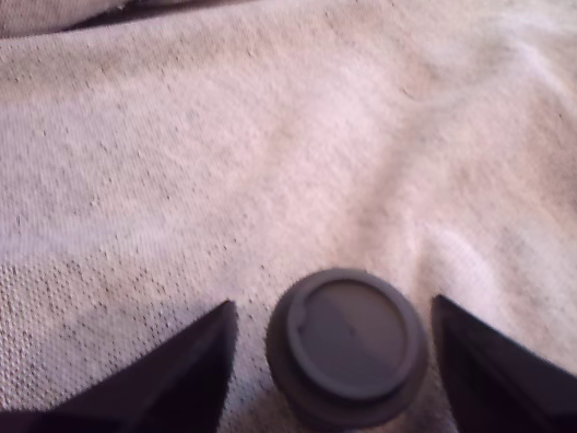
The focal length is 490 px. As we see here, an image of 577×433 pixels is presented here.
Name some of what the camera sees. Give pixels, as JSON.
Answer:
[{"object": "grey coffee capsule", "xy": [348, 344]}]

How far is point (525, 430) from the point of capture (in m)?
0.082

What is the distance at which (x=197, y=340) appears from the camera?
10.8 cm

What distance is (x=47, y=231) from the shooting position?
6.30 inches

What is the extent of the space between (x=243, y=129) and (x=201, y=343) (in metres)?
0.109

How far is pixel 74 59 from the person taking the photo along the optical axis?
203 mm

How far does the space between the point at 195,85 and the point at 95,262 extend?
91 millimetres

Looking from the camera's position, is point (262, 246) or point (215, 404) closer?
point (215, 404)

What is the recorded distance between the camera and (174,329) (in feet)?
0.467

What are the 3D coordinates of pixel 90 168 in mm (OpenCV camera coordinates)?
(-70, -17, 179)

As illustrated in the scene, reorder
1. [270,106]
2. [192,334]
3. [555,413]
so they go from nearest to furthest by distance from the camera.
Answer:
[555,413], [192,334], [270,106]

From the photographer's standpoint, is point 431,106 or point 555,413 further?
point 431,106

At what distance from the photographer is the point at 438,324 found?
0.403ft

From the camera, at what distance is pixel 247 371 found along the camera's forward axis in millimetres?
139

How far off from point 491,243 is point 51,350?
0.137m

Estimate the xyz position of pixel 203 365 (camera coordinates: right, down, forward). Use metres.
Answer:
(-0.018, 0.032, 0.108)

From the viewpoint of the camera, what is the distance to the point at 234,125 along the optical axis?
199 millimetres

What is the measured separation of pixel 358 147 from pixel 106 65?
0.357 feet
